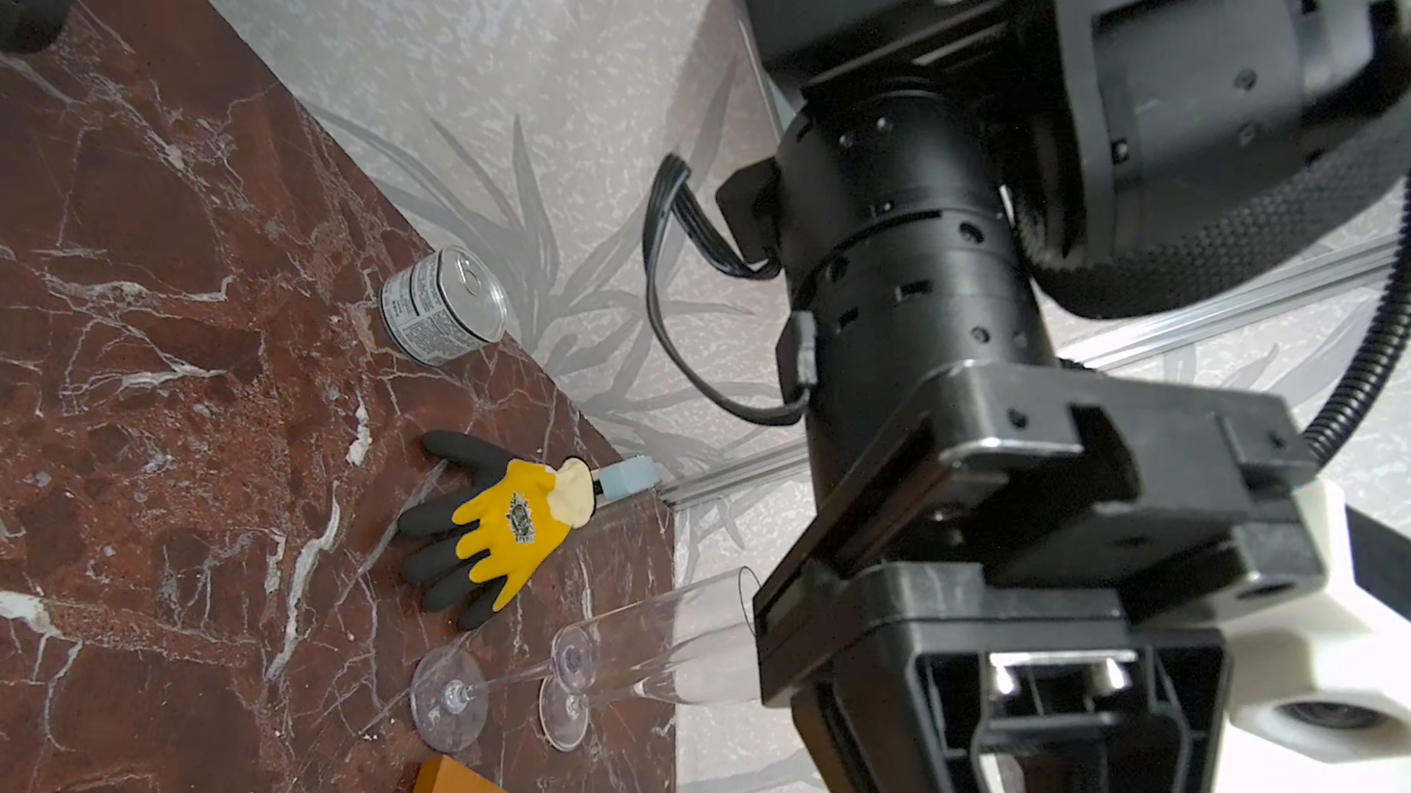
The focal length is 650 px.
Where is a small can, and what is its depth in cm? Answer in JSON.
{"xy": [445, 300], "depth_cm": 49.6}
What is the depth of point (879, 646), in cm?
9.9
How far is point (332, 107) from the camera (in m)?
0.56
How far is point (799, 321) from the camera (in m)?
0.14
